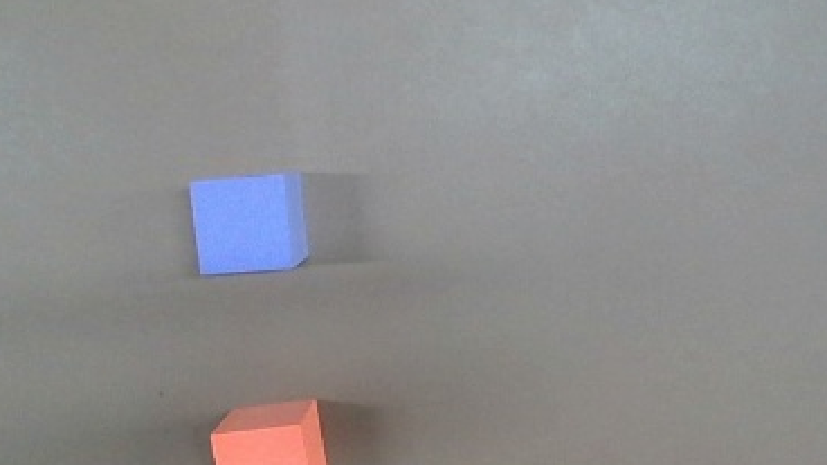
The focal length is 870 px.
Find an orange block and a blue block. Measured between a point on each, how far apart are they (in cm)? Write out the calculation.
Orange block: at (268, 448), depth ≈ 57.9 cm
Blue block: at (248, 219), depth ≈ 54.9 cm
Offset in the image plane ≈ 15.0 cm
Depth offset = 57.9 - 54.9 = 3.0 cm
Total distance = √(offset in the image plane² + depth offset²) = √(15.0² + 3.0²) = 15.3 cm
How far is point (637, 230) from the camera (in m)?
0.60
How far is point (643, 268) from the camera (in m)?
0.61
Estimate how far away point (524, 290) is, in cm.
61.4
